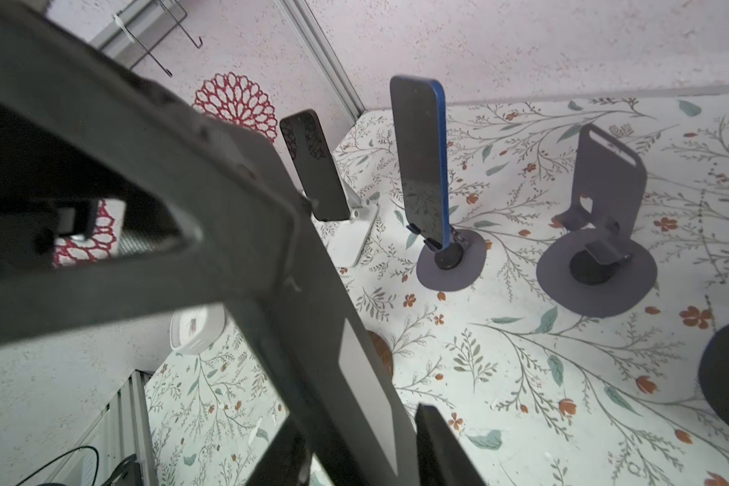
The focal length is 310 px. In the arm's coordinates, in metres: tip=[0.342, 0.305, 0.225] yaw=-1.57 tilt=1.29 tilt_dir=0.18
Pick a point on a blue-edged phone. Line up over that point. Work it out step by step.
Blue-edged phone: pixel (417, 94)
Where the gripper would land: (365, 424)
Offset right in the image: about 0.040 m
Offset up in the image: about 0.219 m
Image right, in the arm's axes = (cos(yaw), sin(yaw)) = (cos(-1.57), sin(-1.57)) = (0.001, -1.000)
Image up, in the arm's axes = (-sin(yaw), cos(yaw)) = (1.000, 0.001)
Move = offset right * image right + offset up * image up = 0.040 * (0.001, -1.000) + 0.219 * (1.000, 0.001) = (0.219, -0.040) m
New position = tip + move = (0.342, 0.305) + (0.219, -0.040) = (0.561, 0.265) m
Distance to move = sqrt(0.219^2 + (-0.040)^2) = 0.223 m
Lined up before moving (within 0.02 m)? 0.223 >= 0.02, so no
